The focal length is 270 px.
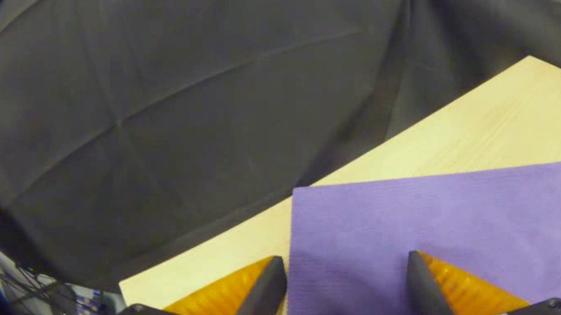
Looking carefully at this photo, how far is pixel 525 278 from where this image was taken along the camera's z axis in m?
0.09

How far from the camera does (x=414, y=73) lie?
2.604 ft

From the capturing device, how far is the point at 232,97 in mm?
586

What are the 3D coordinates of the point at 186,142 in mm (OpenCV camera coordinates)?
(-222, -38, 594)

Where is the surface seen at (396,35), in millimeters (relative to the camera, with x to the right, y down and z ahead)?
(351, -452, 709)

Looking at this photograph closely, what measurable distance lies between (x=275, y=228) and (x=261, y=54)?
1.622 feet

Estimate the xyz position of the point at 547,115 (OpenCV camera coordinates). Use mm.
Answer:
(335, -63, 205)

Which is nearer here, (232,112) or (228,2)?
(228,2)

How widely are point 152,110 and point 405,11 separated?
803mm

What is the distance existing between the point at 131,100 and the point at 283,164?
17.83 inches

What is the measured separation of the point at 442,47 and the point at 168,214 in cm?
100.0

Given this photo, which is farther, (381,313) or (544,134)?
(544,134)

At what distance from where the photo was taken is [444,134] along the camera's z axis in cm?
22.1

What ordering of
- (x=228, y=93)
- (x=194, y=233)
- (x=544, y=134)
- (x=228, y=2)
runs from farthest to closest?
(x=194, y=233) → (x=228, y=93) → (x=228, y=2) → (x=544, y=134)

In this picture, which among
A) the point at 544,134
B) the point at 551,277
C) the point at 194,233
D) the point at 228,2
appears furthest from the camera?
the point at 194,233

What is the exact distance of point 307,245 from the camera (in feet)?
0.52

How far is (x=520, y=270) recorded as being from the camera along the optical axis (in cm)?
10.0

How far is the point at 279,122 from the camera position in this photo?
681 millimetres

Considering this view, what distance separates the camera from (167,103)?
529mm

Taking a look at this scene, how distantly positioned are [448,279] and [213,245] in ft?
0.50

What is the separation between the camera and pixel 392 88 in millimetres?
815

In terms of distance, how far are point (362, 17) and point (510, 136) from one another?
1.950 ft

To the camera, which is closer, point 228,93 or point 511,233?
point 511,233
